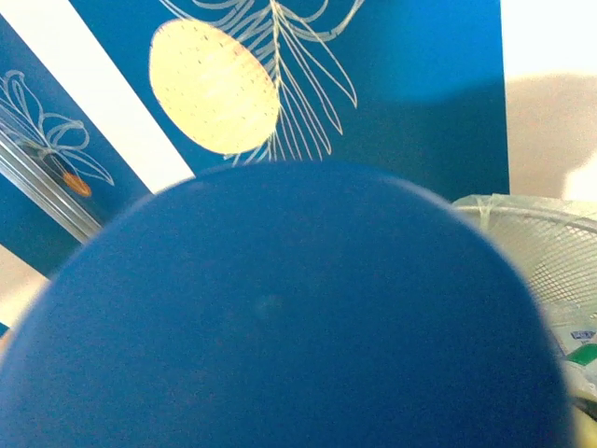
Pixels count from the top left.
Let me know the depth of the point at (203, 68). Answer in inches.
~16.1 inches
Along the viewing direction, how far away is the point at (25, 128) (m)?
~0.624 metres
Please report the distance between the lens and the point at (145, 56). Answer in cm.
~42.4 centimetres
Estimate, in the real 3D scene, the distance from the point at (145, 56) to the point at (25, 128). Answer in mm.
~353 millimetres
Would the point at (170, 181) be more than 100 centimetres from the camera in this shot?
nope
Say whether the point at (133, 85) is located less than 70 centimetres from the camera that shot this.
yep
